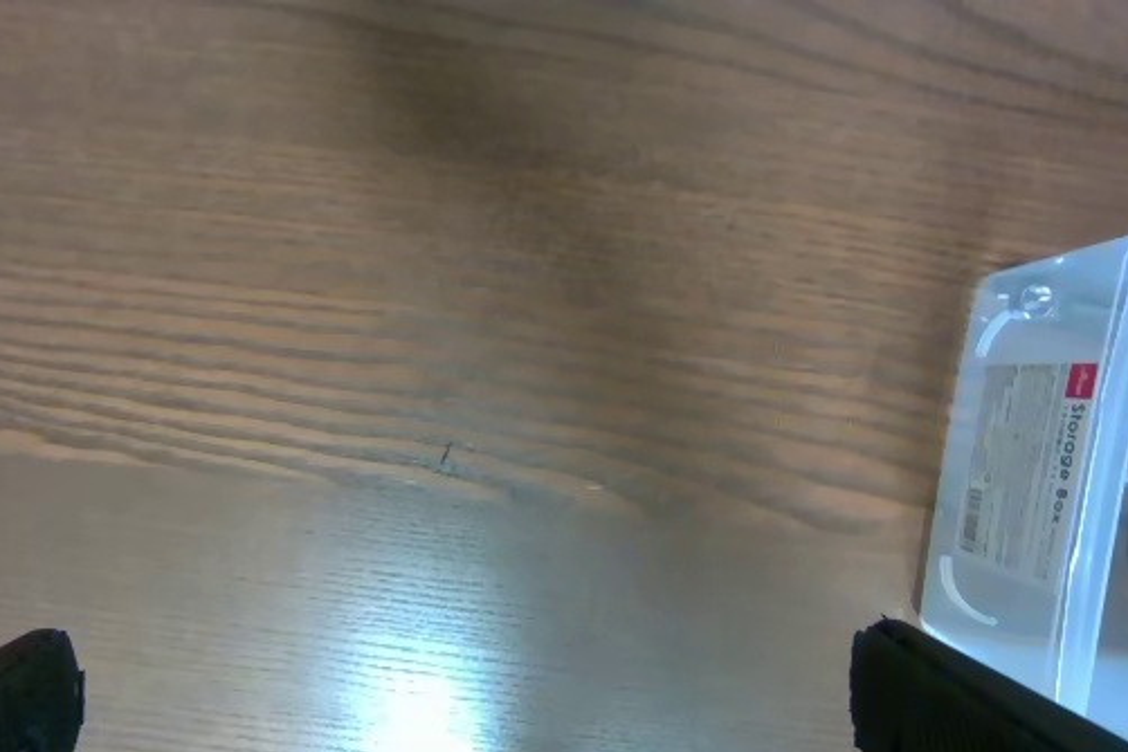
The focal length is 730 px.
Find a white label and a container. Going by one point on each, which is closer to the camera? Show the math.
White label: at (1036, 402), depth ≈ 26.7 cm
Container: at (1061, 598), depth ≈ 23.8 cm
Comparison: 23.8 < 26.7
Closer to the camera: container
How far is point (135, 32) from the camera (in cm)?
30.5
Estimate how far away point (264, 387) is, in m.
0.313
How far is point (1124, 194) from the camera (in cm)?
32.3
